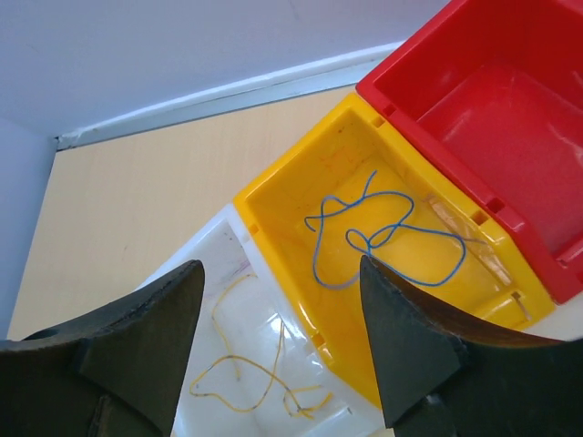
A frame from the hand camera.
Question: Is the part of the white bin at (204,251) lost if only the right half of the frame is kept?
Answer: yes

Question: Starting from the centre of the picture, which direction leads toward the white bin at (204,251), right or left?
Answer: left

